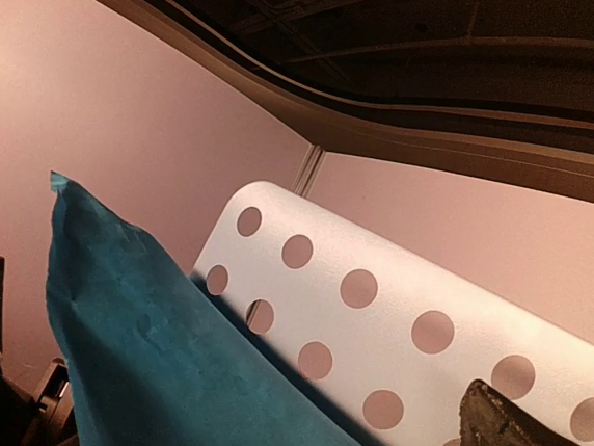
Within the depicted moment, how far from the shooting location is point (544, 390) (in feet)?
0.366

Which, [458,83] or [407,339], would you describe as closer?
[407,339]

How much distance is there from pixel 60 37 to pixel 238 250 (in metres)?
0.570

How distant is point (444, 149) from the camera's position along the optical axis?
7.945 ft

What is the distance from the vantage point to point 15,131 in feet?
1.525

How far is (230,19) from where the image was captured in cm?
279.1

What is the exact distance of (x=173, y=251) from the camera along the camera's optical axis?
28.42 inches

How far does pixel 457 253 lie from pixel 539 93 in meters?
2.115

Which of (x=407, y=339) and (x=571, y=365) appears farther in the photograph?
(x=407, y=339)

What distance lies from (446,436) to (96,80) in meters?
0.694

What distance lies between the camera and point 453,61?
8.169 ft

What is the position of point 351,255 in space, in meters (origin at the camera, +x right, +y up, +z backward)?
(0.029, -0.017, -0.184)

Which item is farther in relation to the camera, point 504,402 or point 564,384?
point 564,384

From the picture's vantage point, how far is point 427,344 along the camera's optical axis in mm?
148

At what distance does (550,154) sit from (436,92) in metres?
1.082

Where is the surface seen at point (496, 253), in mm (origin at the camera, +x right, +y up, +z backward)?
(331, -51, -519)

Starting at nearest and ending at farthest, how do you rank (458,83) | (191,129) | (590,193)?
(191,129), (590,193), (458,83)

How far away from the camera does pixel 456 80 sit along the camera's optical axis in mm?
2434

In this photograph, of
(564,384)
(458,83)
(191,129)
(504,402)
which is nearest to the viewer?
(504,402)

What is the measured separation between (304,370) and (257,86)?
3183 millimetres

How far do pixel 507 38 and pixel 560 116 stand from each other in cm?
59.5

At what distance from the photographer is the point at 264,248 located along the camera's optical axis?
8.48 inches

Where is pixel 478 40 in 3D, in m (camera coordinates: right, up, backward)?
(1.167, 1.183, -1.861)
